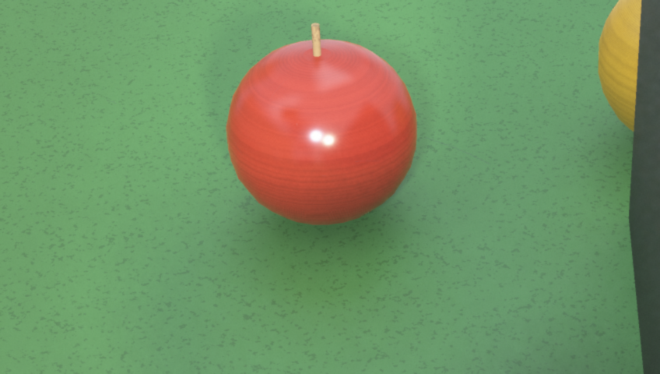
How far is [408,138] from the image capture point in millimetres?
512

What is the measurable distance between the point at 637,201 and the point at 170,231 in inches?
5.77

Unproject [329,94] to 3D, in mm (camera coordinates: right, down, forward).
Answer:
(0, -27, 499)

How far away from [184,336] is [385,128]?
3.39 inches

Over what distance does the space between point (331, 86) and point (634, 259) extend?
0.104 metres

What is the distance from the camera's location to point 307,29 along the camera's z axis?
2.101ft

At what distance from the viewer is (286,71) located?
506mm

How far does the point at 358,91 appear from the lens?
19.74 inches

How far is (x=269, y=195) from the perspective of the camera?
511 mm

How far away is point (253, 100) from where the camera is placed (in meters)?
0.507

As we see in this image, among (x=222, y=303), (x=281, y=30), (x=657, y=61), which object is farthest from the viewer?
(x=281, y=30)

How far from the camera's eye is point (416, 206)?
1.764 ft

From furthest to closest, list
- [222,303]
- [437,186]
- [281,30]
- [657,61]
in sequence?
[281,30], [437,186], [222,303], [657,61]

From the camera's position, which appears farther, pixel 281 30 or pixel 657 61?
pixel 281 30

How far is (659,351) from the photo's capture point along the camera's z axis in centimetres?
41.7

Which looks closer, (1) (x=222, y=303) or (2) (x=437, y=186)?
(1) (x=222, y=303)

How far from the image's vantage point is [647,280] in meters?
0.456

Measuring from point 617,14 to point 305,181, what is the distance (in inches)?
4.73

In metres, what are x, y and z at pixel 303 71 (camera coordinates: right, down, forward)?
(-0.008, -0.035, 0.505)

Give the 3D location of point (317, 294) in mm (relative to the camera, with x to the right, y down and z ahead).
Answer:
(-4, 32, 502)

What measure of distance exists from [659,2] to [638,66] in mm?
67

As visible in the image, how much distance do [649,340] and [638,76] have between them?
0.086 meters
